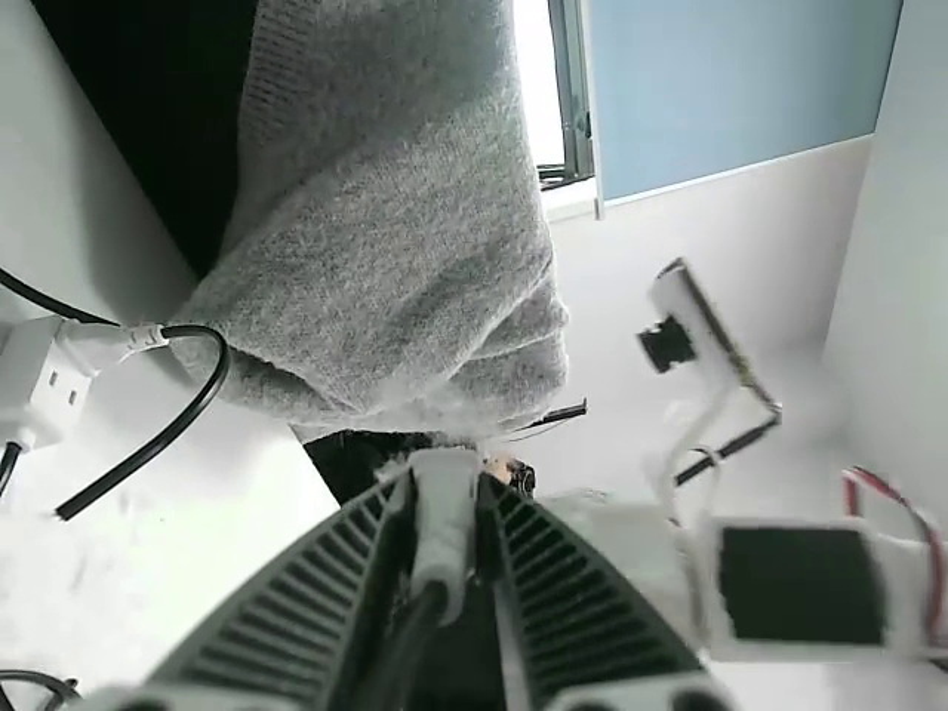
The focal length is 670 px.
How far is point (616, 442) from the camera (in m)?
3.163
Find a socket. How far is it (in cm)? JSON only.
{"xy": [37, 382], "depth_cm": 26.8}
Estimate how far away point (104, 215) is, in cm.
38.3
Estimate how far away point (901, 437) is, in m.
2.798
